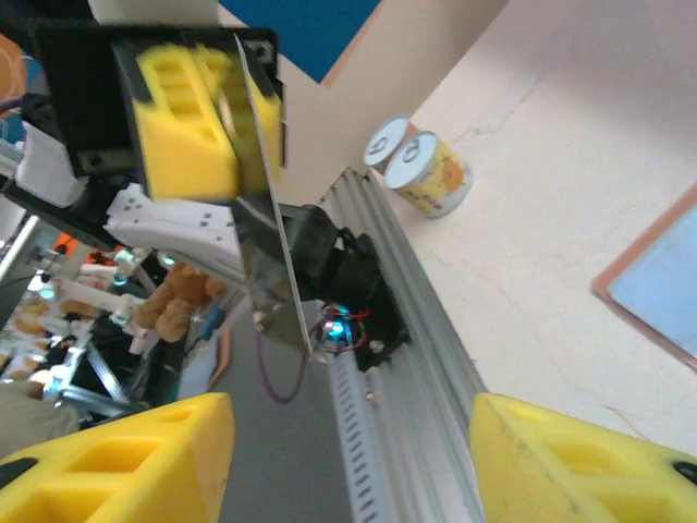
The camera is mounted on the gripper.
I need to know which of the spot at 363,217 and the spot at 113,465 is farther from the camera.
spot at 363,217
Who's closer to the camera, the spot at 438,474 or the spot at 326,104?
spot at 438,474
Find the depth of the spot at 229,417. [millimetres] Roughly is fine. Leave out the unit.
93
